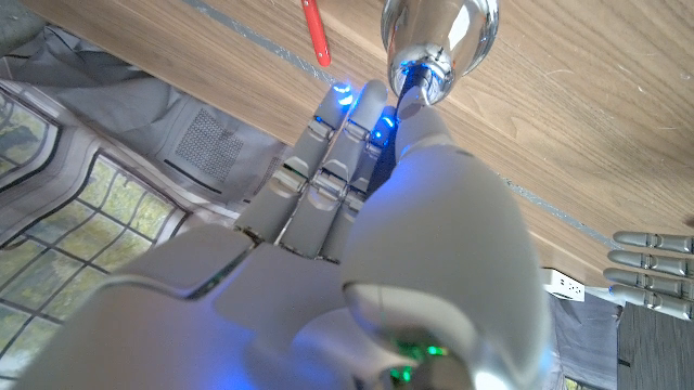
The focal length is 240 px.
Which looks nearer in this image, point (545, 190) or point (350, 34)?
point (350, 34)

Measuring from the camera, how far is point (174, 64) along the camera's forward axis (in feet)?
1.436

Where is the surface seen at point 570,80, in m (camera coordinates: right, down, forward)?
(0.213, -0.110, 0.234)

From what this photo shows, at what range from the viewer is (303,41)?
300 mm

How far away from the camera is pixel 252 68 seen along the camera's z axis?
1.231ft

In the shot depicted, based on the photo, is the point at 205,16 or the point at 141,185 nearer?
the point at 205,16

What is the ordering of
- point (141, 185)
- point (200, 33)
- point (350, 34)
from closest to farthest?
point (350, 34)
point (200, 33)
point (141, 185)

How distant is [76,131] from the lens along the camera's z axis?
0.409 metres

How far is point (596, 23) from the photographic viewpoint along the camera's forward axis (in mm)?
190

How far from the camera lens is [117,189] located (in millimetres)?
421

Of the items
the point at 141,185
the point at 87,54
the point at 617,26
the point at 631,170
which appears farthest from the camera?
the point at 87,54

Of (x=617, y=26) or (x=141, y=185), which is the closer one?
(x=617, y=26)

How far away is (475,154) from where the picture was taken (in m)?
0.373

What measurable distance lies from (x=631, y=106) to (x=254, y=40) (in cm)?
43.0

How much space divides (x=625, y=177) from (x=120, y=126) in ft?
2.673

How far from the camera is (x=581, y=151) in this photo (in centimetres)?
30.1

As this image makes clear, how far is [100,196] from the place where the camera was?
1.380 ft

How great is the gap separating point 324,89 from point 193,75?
274mm

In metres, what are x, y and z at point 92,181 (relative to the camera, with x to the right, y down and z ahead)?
(-0.449, -0.035, 0.418)

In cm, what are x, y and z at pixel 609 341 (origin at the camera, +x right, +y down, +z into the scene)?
(77.4, 38.3, 72.3)

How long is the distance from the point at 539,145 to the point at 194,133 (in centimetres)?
61.3

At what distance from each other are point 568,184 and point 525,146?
11.0 cm

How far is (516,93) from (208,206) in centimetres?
53.3
